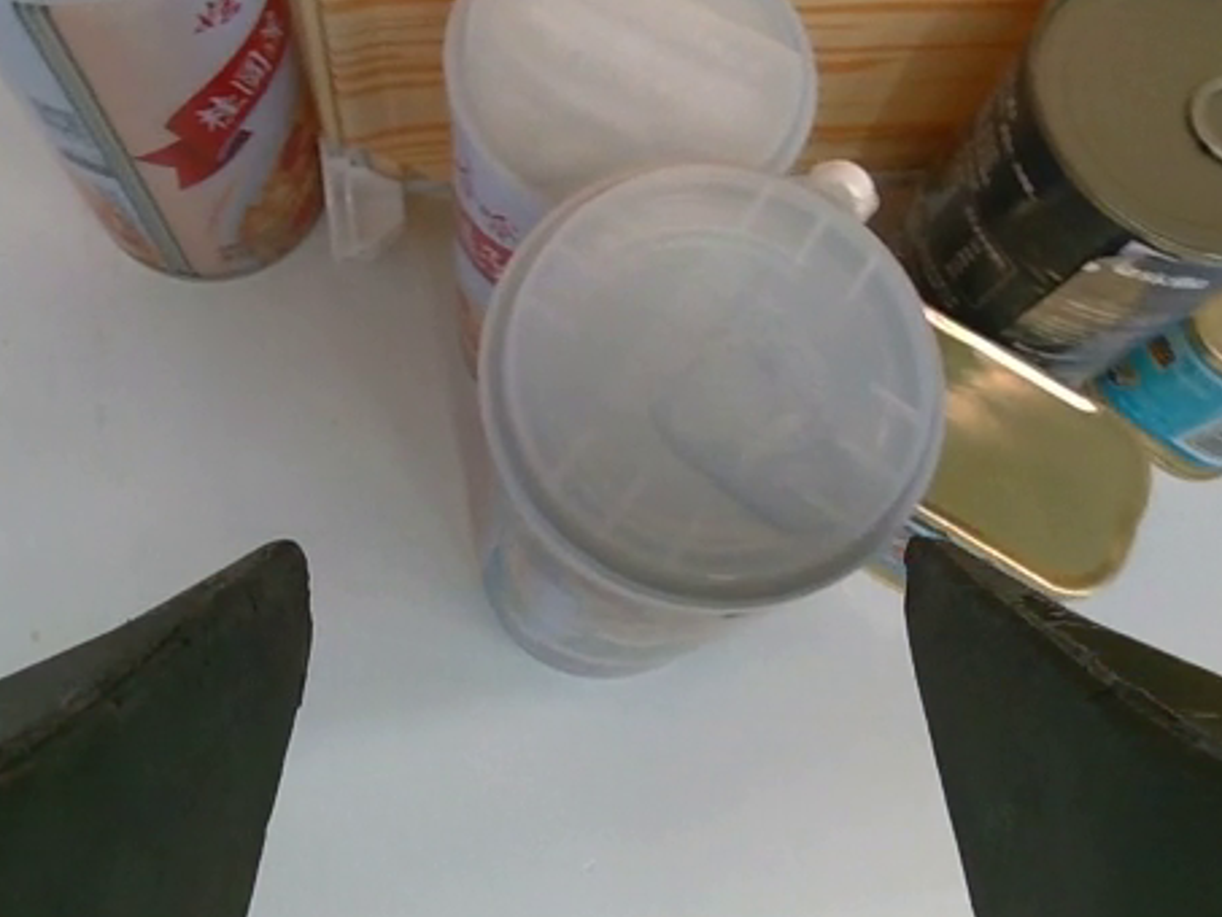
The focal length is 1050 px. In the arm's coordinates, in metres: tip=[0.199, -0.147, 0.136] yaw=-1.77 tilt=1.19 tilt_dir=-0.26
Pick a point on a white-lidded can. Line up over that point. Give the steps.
White-lidded can: pixel (710, 365)
Spot straight below the gripper: (604, 572)
Gap right in the picture ≈ 0.012 m
Gap up in the picture ≈ 0.026 m
Picture right, in the arm's axes = (cos(yaw), sin(yaw)) = (cos(-1.77), sin(-1.77)) = (-0.198, -0.980)
Picture up, in the arm's axes = (-sin(yaw), cos(yaw)) = (0.980, -0.198)
Move = gap right × picture right + gap up × picture up = 0.012 × (-0.198, -0.980) + 0.026 × (0.980, -0.198) = (0.023, -0.017) m
Goal = tip + move = (0.199, -0.147) + (0.023, -0.017) = (0.222, -0.164) m
Length of the move = √(0.023² + (-0.017)²) = 0.029 m
Lined up before the move (within 0.02 m)? 0.029 ≥ 0.02, so no
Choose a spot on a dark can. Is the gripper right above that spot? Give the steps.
Dark can: pixel (1172, 136)
Spot straight below the gripper: (604, 572)
Gap right in the picture ≈ 0.122 m
Gap up in the picture ≈ 0.098 m
Picture right, in the arm's axes = (cos(yaw), sin(yaw)) = (cos(-1.77), sin(-1.77)) = (-0.198, -0.980)
Picture up, in the arm's axes = (-sin(yaw), cos(yaw)) = (0.980, -0.198)
Move = gap right × picture right + gap up × picture up = 0.122 × (-0.198, -0.980) + 0.098 × (0.980, -0.198) = (0.072, -0.139) m
Goal = tip + move = (0.199, -0.147) + (0.072, -0.139) = (0.271, -0.286) m
Length of the move = √(0.072² + (-0.139)²) = 0.157 m
Lined up (within 0.02 m)? 0.157 ≥ 0.02, so no
